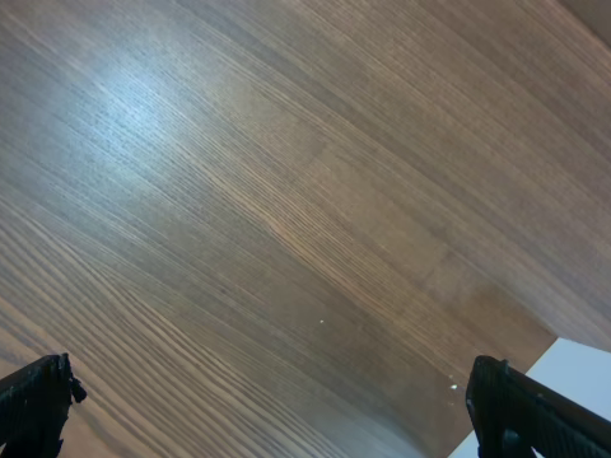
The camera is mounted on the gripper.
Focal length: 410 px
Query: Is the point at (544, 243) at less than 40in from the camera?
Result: Yes.
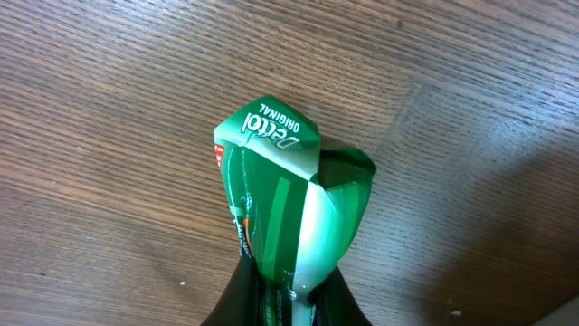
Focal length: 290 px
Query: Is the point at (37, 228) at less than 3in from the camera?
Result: No.
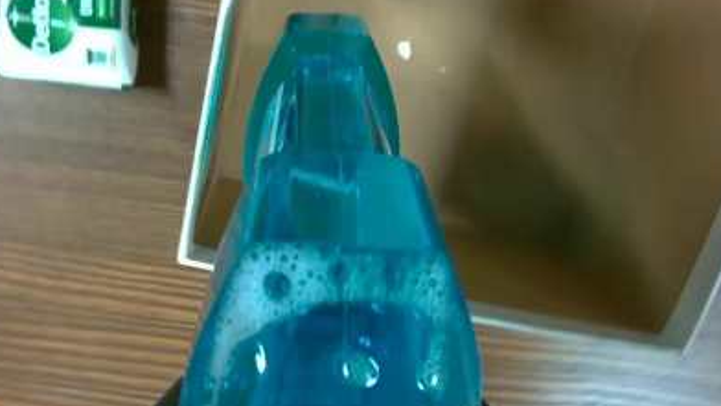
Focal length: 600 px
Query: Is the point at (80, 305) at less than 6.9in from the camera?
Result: No.
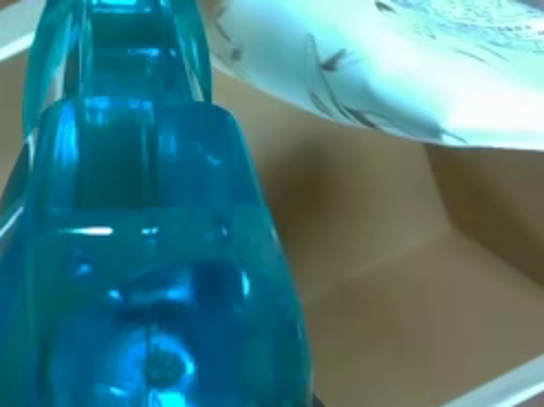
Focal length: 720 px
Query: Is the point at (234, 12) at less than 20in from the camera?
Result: Yes.
